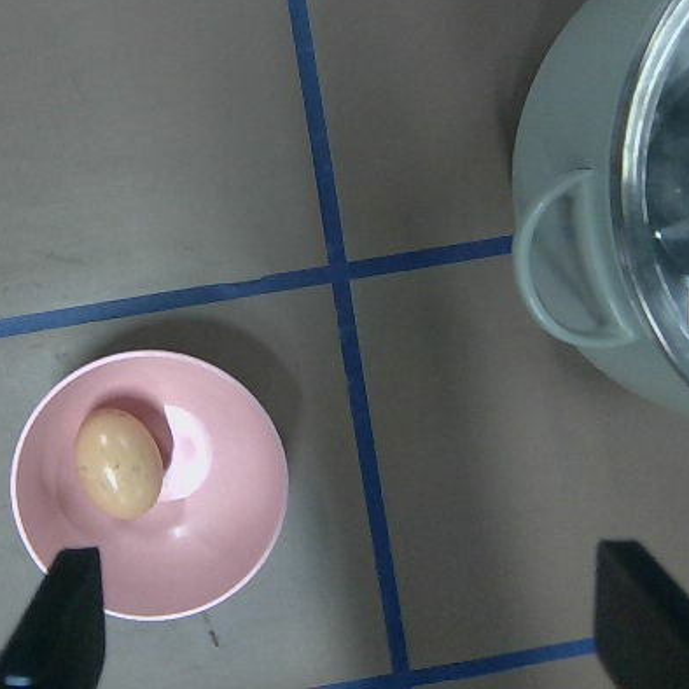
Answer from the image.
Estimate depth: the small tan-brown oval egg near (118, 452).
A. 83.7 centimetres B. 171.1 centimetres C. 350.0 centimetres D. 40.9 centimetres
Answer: D
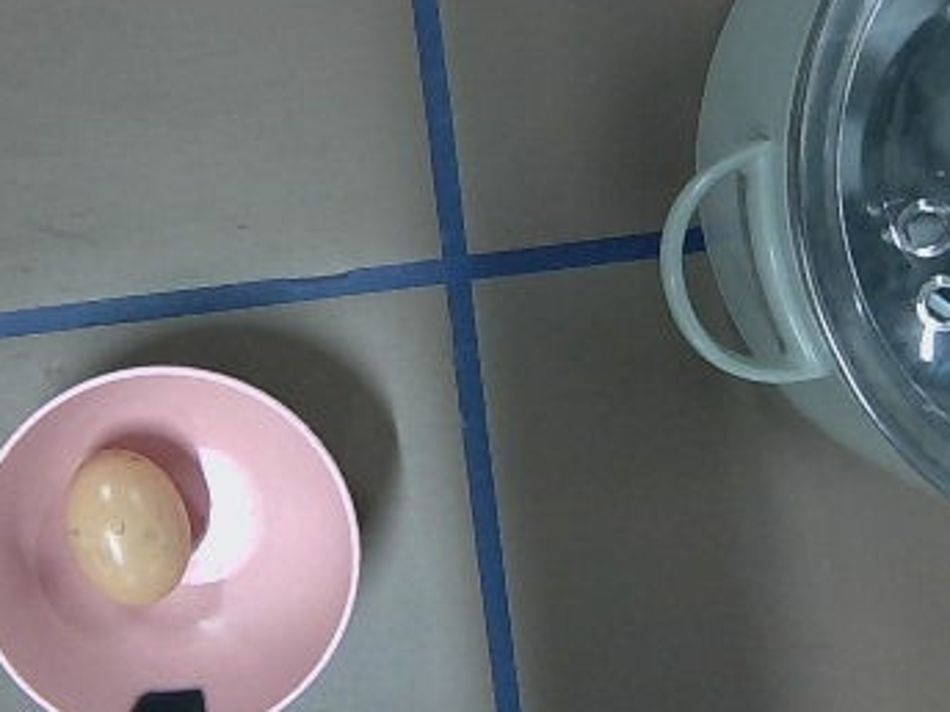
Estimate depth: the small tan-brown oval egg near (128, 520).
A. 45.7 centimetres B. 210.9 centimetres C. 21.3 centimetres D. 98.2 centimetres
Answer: A
